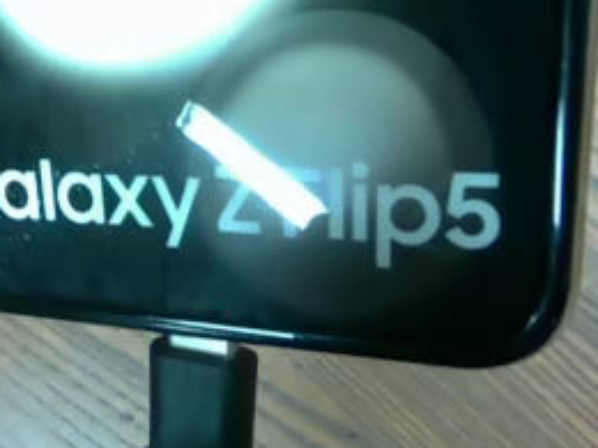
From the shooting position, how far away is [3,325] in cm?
29.9

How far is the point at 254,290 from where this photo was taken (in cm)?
7.5

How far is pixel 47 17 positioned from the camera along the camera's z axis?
0.236 ft

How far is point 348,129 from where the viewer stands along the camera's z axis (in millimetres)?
69

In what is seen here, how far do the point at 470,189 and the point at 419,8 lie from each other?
0.017 m

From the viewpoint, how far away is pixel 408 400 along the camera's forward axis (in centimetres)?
28.1

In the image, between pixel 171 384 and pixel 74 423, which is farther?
pixel 74 423

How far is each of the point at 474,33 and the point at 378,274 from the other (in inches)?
0.92

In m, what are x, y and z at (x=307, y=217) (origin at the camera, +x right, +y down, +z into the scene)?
(0.001, -0.001, 0.072)

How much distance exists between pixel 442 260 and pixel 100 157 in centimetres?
3.5

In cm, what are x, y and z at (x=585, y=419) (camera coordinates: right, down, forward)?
(10.0, 6.9, 27.5)

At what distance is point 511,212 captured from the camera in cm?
6.8

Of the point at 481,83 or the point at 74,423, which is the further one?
the point at 74,423

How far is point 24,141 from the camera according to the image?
2.98 inches

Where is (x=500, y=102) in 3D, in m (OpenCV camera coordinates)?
(0.017, -0.010, 0.066)

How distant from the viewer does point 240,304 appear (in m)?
0.075

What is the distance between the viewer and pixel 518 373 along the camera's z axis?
0.277 meters

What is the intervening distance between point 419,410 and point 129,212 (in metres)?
0.226

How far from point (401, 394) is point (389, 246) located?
0.221m

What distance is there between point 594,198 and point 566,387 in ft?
0.222
